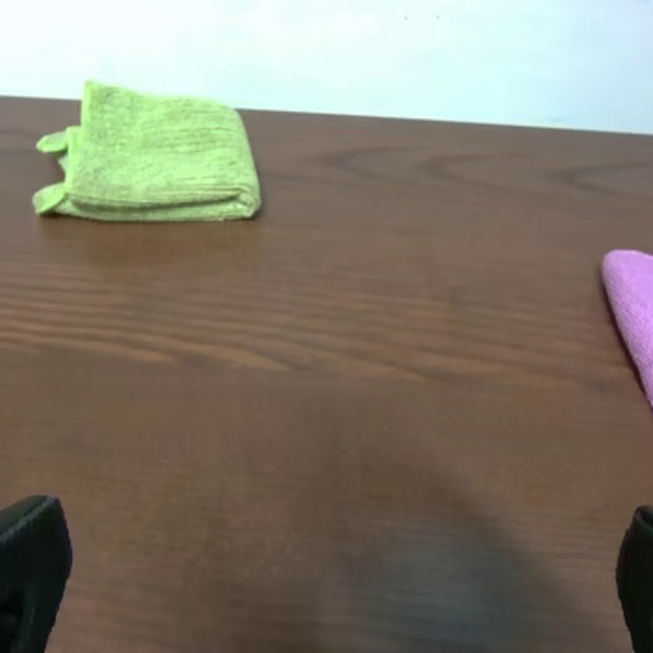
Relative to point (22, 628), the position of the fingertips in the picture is higher.
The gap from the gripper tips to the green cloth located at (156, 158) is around 393 mm.
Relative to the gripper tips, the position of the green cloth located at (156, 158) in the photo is higher.
